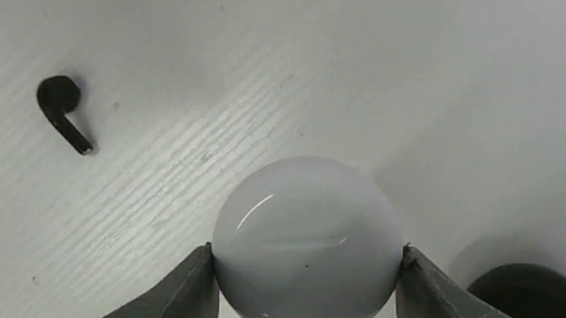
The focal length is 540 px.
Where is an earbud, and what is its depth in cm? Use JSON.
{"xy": [59, 95], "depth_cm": 21.0}
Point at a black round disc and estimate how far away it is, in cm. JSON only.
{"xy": [531, 294], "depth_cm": 18.2}
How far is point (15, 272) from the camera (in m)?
0.223
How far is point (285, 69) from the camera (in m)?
0.207
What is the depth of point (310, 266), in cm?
12.8
